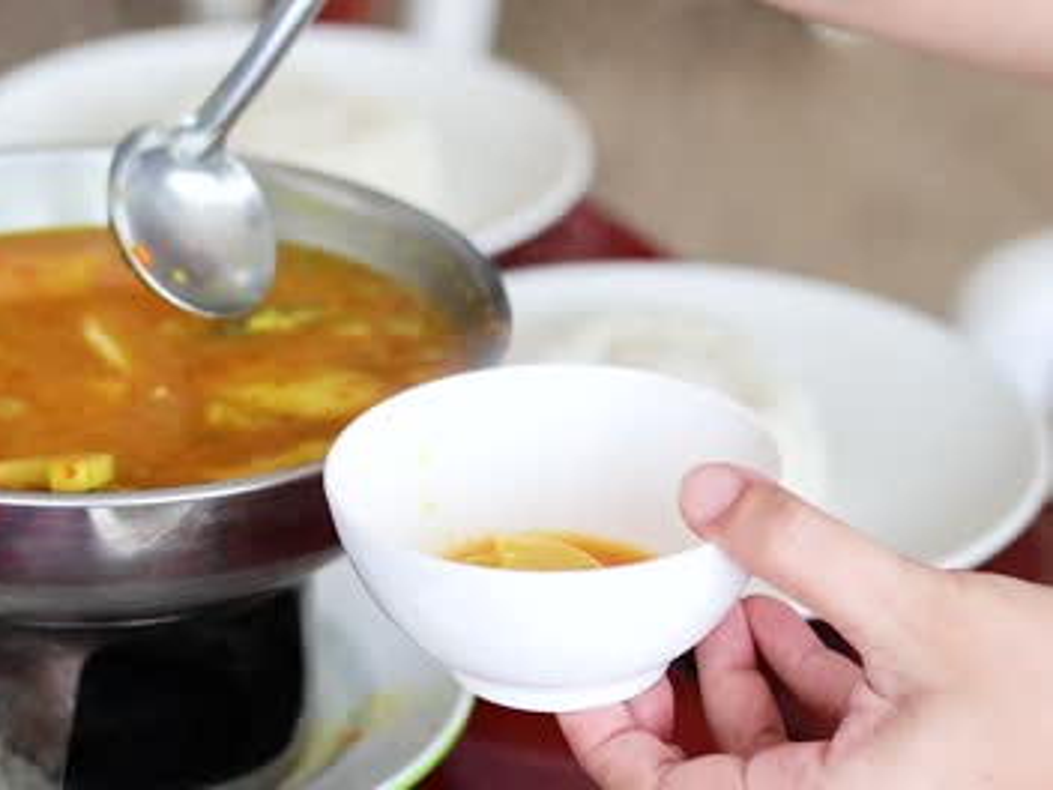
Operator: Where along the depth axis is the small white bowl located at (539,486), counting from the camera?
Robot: roughly 73.4 cm
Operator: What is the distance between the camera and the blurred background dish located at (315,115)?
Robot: roughly 110.8 cm
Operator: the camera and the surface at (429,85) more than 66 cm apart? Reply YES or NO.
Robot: YES
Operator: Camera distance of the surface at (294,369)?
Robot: roughly 80.4 cm
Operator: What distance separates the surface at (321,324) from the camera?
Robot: roughly 82.4 cm
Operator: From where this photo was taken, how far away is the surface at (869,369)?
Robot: roughly 98.9 cm
